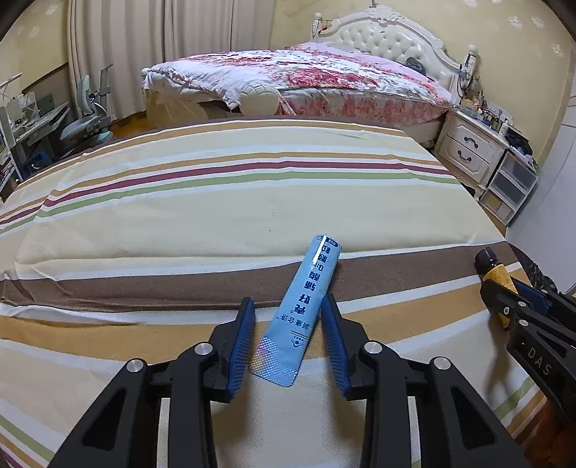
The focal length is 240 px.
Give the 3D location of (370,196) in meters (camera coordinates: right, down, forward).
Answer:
(0.074, -0.035, 0.202)

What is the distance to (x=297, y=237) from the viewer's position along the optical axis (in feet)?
0.535

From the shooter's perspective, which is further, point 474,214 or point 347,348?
point 474,214

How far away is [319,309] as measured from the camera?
0.397 feet

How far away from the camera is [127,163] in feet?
0.739

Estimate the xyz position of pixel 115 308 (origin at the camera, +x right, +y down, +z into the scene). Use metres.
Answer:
(-0.108, 0.045, 0.113)

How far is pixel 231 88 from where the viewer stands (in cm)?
50.1

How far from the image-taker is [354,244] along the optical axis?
16.1 cm

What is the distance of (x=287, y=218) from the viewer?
0.575 ft

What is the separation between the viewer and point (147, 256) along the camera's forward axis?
0.142 m

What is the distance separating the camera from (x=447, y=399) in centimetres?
4.5

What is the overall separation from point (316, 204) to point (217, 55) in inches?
65.52

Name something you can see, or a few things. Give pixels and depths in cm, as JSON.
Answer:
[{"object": "striped bedcover", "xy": [207, 203], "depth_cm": 18.2}, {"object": "light-blue sachet", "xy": [303, 307], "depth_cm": 11.9}]

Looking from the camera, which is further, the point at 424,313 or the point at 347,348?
the point at 424,313

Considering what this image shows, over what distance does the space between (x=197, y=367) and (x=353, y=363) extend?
53 millimetres

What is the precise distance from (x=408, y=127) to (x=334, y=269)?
1.289 meters

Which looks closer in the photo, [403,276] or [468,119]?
[403,276]

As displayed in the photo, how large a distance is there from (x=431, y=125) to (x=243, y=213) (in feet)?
5.426
